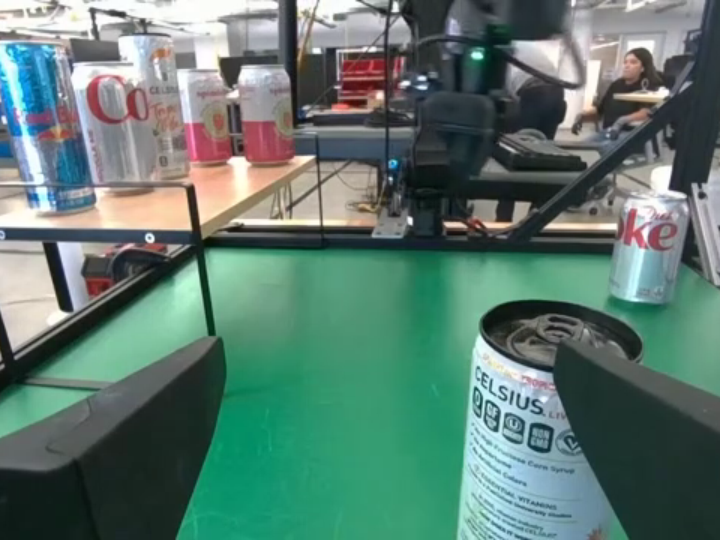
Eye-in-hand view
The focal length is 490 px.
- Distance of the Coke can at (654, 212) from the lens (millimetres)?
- 514 mm
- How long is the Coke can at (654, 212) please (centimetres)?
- 12.1 cm
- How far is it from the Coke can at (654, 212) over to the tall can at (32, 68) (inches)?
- 23.4 in
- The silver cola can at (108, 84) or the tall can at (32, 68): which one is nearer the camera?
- The tall can
